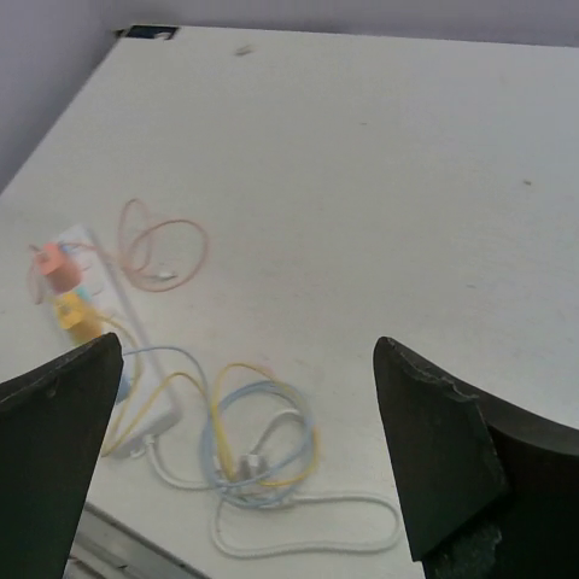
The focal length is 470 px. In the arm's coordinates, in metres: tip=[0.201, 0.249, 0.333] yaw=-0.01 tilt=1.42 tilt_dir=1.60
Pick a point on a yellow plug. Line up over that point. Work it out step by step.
Yellow plug: at (79, 320)
Going straight down, the gripper lands at: (356, 491)
Error right in the image ≈ -0.279 m
Error up in the image ≈ 0.176 m
Image right, in the arm's axes = (cos(yaw), sin(yaw)) = (cos(-0.01), sin(-0.01)) = (1.000, -0.010)
Image up, in the arm's axes = (-sin(yaw), cos(yaw)) = (0.010, 1.000)
Move = error right × image right + error up × image up = -0.279 × (1.000, -0.010) + 0.176 × (0.010, 1.000) = (-0.277, 0.179) m
Target = tip + move = (0.201, 0.249) + (-0.277, 0.179) = (-0.076, 0.428) m
Length of the move = √((-0.277)² + 0.179²) = 0.330 m
Lined up to begin with (within 0.02 m)? 0.330 ≥ 0.02, so no
